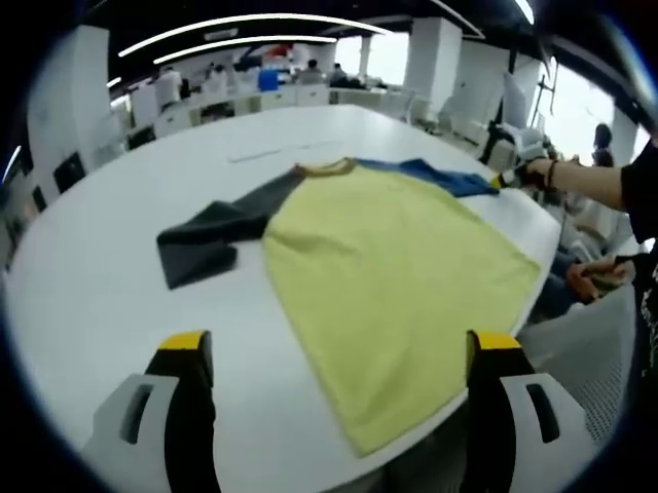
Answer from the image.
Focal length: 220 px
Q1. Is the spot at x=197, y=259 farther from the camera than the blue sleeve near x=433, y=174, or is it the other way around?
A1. the blue sleeve near x=433, y=174

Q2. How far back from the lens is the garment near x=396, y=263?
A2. 250 millimeters

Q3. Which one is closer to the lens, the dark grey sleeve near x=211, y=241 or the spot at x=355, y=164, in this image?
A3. the dark grey sleeve near x=211, y=241

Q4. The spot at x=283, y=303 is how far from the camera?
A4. 207 millimeters

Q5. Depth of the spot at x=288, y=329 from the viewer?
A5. 187 millimeters

